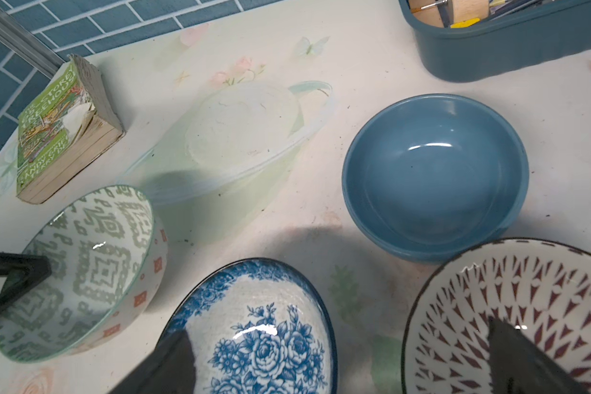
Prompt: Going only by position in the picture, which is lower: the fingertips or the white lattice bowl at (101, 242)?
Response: The fingertips

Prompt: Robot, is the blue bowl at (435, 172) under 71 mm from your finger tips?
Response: No

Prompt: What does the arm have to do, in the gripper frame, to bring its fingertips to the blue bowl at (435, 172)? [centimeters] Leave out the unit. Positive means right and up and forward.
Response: (7.9, -3.6, 15.5)

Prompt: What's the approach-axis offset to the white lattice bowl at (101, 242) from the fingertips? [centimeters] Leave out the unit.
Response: 14.6

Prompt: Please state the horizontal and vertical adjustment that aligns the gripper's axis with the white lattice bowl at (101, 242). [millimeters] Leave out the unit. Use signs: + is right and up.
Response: (-195, -95)

